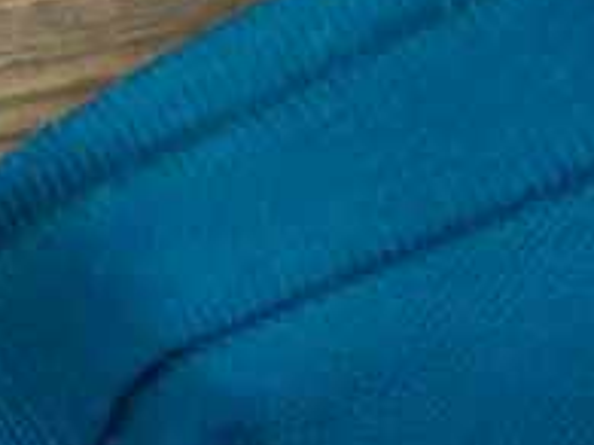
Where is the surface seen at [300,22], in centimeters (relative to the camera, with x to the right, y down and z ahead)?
(0.0, -1.7, 8.8)

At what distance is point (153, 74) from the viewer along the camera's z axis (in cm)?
8.6

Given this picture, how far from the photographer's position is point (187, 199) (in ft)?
0.28

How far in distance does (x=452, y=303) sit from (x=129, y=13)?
0.04 meters

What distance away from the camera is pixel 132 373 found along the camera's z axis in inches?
3.45

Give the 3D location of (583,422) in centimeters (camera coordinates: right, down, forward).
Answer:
(2.5, 1.8, 9.5)

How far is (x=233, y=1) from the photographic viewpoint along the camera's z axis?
0.10m

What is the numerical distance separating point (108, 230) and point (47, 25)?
0.075ft

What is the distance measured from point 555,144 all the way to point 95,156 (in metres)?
0.04

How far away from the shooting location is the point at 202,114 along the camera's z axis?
0.09 meters

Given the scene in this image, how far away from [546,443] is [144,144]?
0.149ft

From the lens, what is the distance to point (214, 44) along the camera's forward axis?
0.284 ft

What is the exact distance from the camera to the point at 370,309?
9.2cm

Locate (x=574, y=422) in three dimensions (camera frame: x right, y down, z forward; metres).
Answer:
(0.024, 0.018, 0.095)

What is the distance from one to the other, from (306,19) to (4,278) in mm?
35

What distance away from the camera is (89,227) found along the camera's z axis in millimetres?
85

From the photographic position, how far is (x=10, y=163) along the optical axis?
0.275ft

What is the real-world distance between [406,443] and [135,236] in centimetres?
3.1
